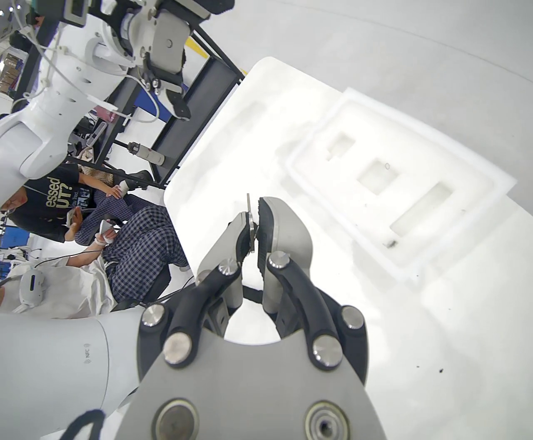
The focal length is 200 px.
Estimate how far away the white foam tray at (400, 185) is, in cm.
33.3
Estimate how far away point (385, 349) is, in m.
0.302
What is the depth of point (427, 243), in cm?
27.0
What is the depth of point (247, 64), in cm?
162.7
